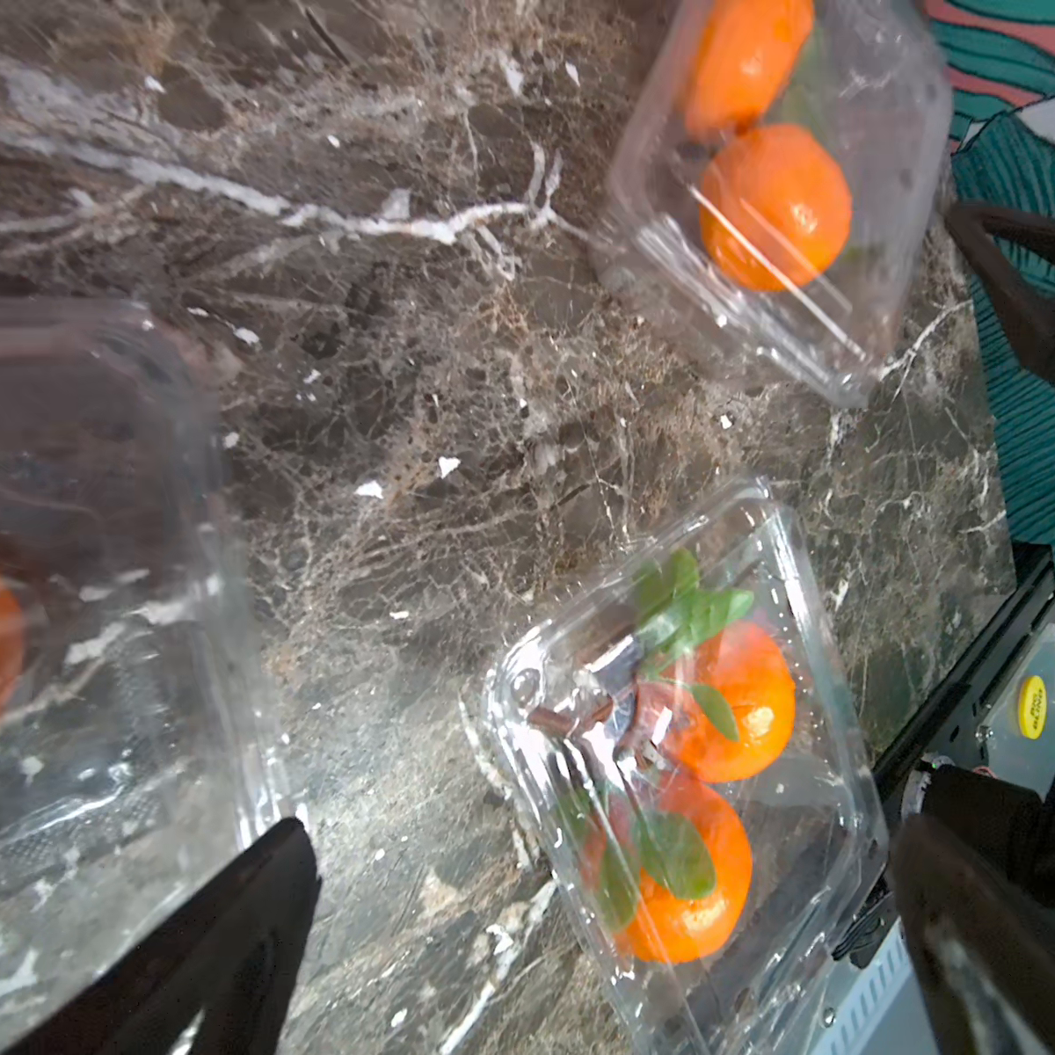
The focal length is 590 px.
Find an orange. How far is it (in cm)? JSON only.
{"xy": [750, 56], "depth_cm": 22.9}
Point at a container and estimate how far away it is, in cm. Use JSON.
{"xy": [668, 884], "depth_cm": 18.7}
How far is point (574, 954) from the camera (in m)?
0.241
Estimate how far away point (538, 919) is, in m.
0.230
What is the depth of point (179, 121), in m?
0.164
